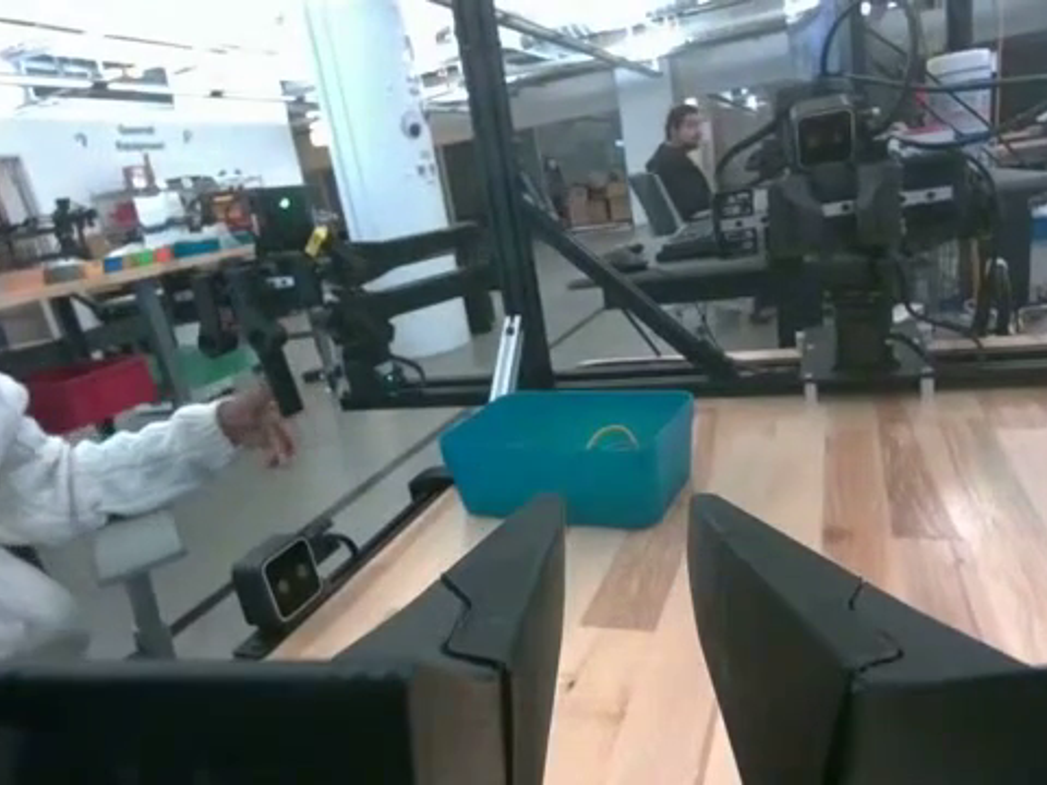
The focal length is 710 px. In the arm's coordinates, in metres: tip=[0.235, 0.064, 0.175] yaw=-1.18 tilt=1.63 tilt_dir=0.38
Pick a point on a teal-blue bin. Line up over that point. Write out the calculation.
Teal-blue bin: pixel (574, 461)
Spot straight below the gripper: below the picture
Gap right in the picture ~ -0.017 m
Gap up in the picture ~ 0.392 m
Picture right, in the arm's axes = (cos(yaw), sin(yaw)) = (cos(-1.18), sin(-1.18)) = (0.381, -0.925)
Picture up, in the arm's axes = (-sin(yaw), cos(yaw)) = (0.925, 0.381)
Move = gap right * picture right + gap up * picture up = -0.017 * (0.381, -0.925) + 0.392 * (0.925, 0.381) = (0.356, 0.165) m
Goal = tip + move = (0.235, 0.064) + (0.356, 0.165) = (0.591, 0.229) m
Distance to move = sqrt(0.356**2 + 0.165**2) = 0.392 m
Lined up before the move (within 0.02 m)? 0.392 >= 0.02, so no
